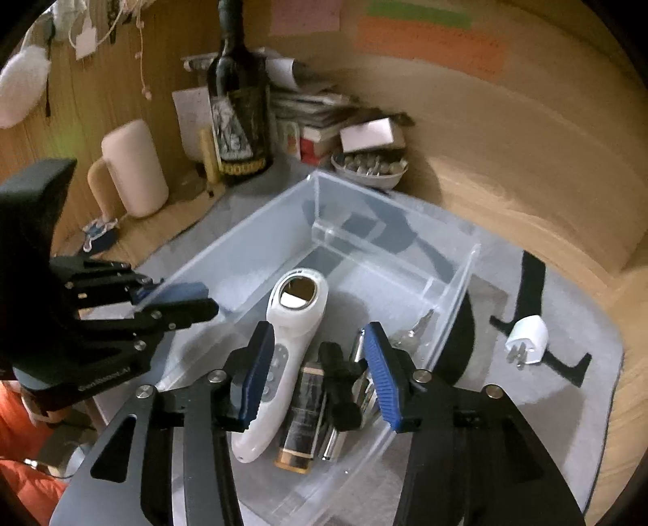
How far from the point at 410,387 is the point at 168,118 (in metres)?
0.480

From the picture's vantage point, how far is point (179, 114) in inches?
12.78

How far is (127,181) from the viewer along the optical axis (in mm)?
271

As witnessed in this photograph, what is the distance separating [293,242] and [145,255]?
0.669ft

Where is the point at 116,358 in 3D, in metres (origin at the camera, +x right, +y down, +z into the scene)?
(-0.098, 0.044, 0.086)

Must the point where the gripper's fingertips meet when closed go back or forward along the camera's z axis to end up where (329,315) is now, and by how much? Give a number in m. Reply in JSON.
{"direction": "forward", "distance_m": 0.082}

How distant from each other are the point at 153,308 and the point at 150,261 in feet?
0.551

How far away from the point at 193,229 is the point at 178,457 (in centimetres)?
26.0

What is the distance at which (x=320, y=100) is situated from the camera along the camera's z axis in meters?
0.263

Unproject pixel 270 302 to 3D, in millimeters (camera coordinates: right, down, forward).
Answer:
(-35, 25, 181)

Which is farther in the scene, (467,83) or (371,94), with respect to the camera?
(371,94)

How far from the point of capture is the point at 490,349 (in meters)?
0.182

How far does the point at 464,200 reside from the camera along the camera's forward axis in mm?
323

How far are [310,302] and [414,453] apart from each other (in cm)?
13.3

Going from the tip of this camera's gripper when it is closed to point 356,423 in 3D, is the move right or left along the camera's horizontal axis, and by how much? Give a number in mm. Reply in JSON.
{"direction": "right", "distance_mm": 23}

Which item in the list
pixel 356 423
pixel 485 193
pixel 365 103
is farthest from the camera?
pixel 365 103

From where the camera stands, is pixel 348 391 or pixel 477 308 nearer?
pixel 348 391

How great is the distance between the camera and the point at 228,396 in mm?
74

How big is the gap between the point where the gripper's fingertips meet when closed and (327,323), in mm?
79

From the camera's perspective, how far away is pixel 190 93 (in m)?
0.287

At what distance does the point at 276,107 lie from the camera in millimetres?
276

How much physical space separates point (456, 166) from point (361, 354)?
0.977 feet

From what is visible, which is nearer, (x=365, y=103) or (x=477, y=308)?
(x=477, y=308)

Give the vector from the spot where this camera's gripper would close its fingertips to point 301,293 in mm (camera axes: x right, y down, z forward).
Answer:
(-13, -19, 53)

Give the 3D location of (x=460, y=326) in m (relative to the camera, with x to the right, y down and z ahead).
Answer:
(0.132, 0.053, 0.201)

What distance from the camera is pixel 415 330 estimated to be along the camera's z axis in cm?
20.0

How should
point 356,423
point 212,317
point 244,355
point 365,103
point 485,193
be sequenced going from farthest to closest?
point 365,103 → point 485,193 → point 212,317 → point 356,423 → point 244,355
